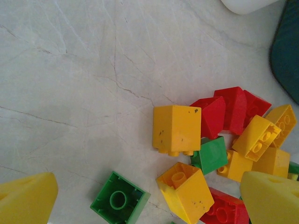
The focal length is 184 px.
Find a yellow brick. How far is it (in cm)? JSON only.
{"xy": [186, 191], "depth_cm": 15.3}
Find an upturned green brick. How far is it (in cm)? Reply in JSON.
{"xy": [119, 201], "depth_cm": 14.6}
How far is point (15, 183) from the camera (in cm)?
7.7
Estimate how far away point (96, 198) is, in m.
0.139
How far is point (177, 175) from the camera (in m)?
0.172
